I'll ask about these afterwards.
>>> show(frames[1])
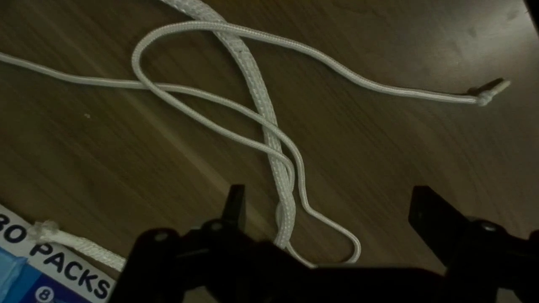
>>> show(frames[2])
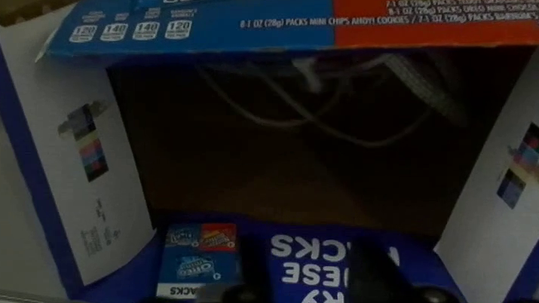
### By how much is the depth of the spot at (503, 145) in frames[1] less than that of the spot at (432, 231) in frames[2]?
102 millimetres

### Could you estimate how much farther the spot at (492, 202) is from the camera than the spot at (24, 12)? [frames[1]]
65 millimetres

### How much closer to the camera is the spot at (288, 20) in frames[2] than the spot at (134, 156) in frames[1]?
58 millimetres

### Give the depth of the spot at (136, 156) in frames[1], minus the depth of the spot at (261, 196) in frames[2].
-106 millimetres

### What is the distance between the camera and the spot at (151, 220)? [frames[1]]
322 millimetres

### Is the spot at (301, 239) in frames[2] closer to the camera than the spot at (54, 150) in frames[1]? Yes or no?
no

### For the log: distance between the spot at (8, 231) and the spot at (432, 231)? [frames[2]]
283 millimetres

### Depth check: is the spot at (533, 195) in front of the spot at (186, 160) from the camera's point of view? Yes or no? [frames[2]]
yes

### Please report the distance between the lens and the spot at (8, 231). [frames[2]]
357 millimetres

